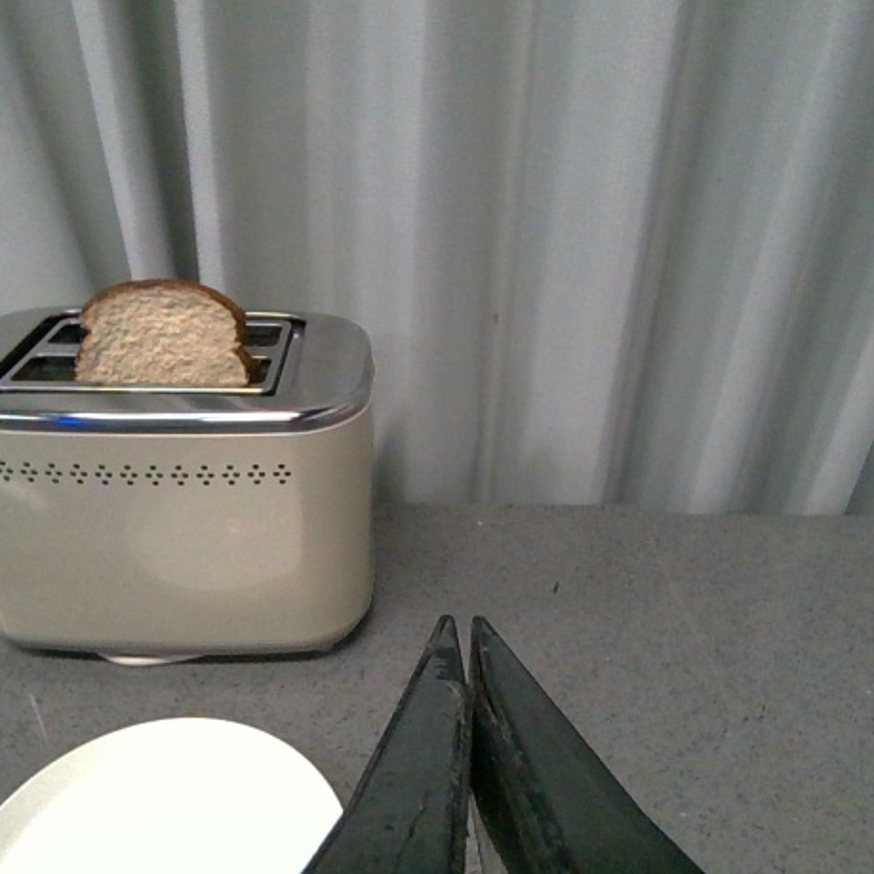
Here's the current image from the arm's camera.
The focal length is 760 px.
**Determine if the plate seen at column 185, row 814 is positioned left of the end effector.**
yes

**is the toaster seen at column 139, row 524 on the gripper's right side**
no

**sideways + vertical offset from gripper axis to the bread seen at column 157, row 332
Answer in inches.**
left 5.2 inches, down 3.0 inches

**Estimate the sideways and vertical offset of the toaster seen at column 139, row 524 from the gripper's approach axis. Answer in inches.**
left 5.5 inches, down 6.6 inches

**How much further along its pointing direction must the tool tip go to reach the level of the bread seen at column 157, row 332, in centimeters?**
32.6 centimeters

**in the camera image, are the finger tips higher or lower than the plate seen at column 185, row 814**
higher

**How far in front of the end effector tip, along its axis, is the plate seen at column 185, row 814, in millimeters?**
171 millimeters

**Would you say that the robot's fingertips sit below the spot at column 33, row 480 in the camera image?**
yes

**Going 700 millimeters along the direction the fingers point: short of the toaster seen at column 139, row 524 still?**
no

